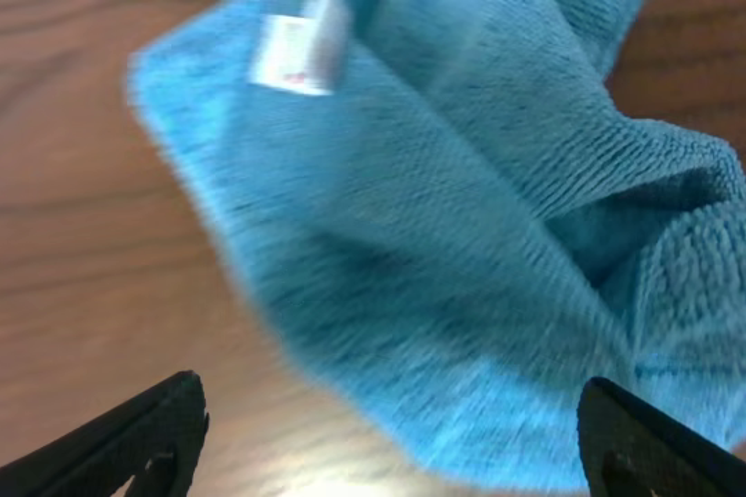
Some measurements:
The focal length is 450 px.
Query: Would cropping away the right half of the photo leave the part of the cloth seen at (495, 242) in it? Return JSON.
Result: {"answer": "no"}
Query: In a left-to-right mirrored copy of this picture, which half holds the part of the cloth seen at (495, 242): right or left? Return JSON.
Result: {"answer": "left"}
